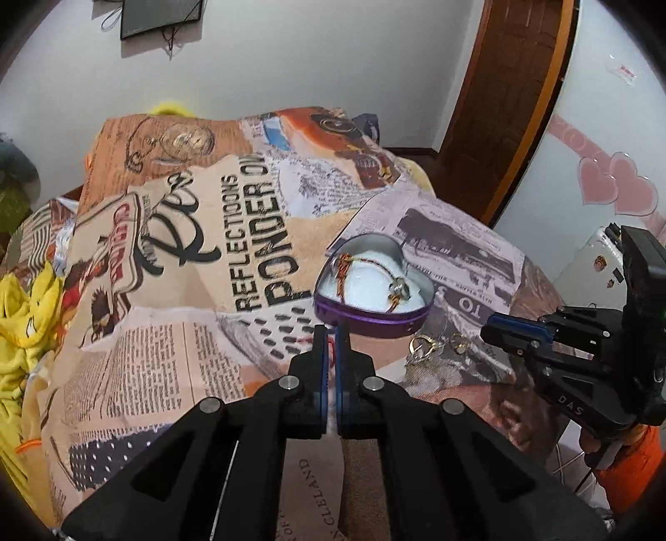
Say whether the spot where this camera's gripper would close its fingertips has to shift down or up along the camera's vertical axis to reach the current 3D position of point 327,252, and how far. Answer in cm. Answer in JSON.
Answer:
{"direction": "up", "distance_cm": 5.2}

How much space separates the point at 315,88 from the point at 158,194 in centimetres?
128.7

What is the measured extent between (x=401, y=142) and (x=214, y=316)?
208.7cm

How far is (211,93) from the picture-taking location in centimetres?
97.2

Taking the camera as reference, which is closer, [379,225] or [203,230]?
[203,230]

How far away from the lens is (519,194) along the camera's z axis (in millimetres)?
969

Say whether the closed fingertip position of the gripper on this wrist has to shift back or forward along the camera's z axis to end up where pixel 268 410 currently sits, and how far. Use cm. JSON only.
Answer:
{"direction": "back", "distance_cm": 6.4}

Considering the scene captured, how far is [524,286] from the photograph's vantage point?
0.853ft

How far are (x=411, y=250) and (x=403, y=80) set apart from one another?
69.20 inches

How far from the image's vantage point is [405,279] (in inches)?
8.92

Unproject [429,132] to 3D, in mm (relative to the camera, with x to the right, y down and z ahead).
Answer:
(832, -1184, 1899)

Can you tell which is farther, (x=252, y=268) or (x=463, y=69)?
(x=463, y=69)

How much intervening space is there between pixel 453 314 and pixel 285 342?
0.516 ft

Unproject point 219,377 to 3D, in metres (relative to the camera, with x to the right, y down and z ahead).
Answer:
(-0.075, 0.072, 0.146)

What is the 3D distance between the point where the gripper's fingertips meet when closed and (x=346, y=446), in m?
0.08

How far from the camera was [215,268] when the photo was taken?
9.27 inches

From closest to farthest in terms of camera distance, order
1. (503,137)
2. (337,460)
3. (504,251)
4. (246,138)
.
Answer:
(337,460), (504,251), (246,138), (503,137)

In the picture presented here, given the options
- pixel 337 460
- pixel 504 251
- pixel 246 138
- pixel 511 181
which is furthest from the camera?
pixel 511 181

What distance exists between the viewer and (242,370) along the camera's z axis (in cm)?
15.7

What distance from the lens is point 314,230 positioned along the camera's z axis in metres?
0.29

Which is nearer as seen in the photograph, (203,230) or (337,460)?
(337,460)

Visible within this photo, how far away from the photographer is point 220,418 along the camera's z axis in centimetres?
6.1

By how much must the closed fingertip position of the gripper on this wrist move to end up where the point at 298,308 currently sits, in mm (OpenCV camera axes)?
(-31, 0, 92)

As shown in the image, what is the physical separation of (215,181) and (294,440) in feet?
1.05

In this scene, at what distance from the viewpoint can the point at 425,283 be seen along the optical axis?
0.701 ft

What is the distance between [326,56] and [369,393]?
62.83 inches

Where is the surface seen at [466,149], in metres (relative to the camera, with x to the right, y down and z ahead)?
(1.082, -0.973, 1.728)
